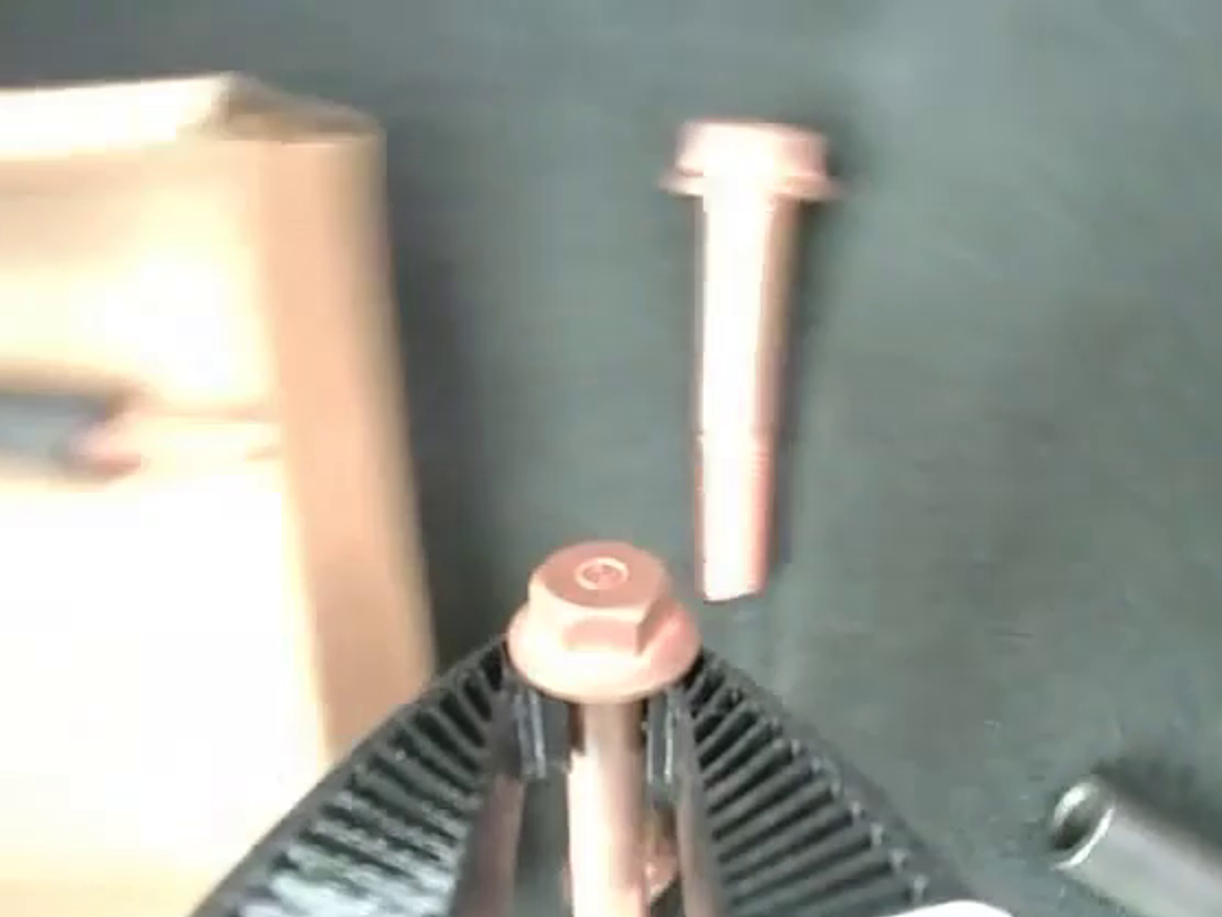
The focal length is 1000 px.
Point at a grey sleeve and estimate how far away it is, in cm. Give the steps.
Pixel: (1163, 874)
Endpoints: (1139, 916), (1189, 833)
Span in pixels = √((1189 - 1139)² + (916 - 833)²) = 97 px
Physical span ≈ 1.7 cm
Distance from the camera = focal length · physical span / span in pixels = 1000 · 1.7 / 97 = 17.5 cm
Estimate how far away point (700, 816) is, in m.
0.095
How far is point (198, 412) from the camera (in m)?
0.174
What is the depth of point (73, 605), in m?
0.189
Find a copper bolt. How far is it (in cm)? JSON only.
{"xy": [596, 614], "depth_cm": 11.2}
